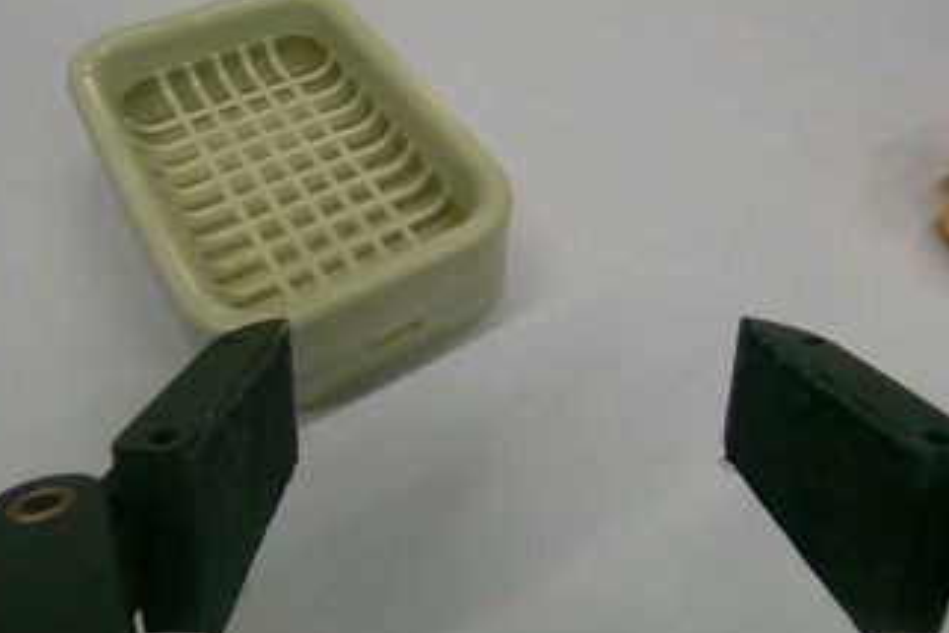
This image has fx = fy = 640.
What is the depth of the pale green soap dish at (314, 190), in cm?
16.4
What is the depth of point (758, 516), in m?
0.147
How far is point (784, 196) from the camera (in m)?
0.206
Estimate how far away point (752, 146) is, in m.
0.219
